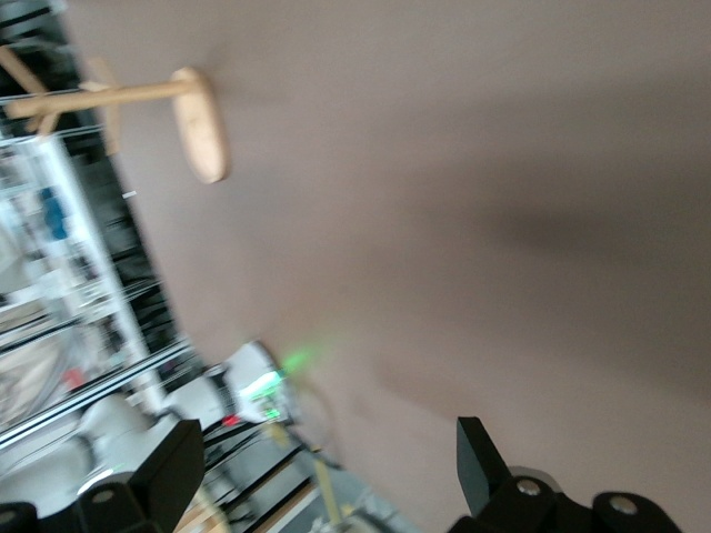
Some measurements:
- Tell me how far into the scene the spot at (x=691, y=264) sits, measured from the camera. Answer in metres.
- Maybe 0.332 metres.
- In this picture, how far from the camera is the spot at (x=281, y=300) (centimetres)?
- It's 89.9 centimetres away.
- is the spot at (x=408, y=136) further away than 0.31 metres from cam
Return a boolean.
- true
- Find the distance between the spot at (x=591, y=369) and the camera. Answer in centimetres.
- I'd say 43.0 centimetres.
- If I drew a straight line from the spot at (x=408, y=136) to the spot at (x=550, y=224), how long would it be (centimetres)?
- Around 18.7 centimetres, point to point.
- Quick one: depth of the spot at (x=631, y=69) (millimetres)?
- It's about 313 millimetres away.
